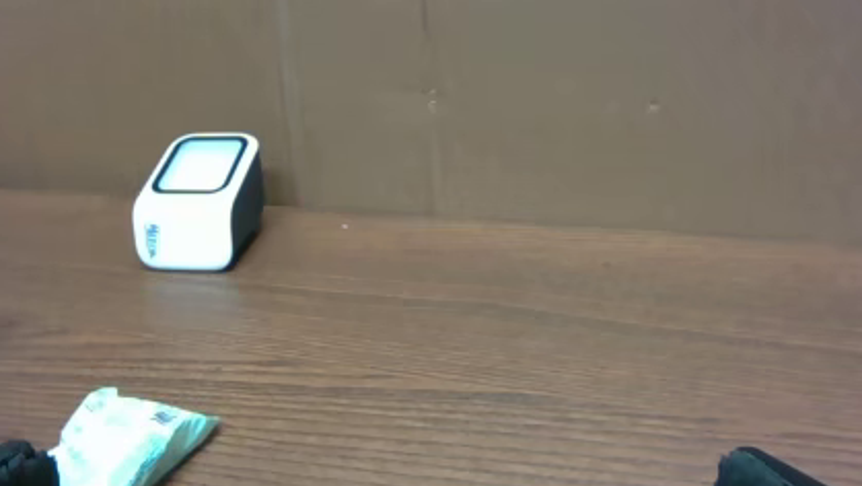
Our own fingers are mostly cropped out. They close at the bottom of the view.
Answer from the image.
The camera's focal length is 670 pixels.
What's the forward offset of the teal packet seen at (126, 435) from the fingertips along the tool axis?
The teal packet seen at (126, 435) is 200 mm ahead.
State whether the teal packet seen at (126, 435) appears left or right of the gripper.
Hmm, left.
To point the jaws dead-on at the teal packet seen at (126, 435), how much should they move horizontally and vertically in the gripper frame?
The alignment correction needed for the teal packet seen at (126, 435) in gripper coordinates is 143 mm to the left and 169 mm down.
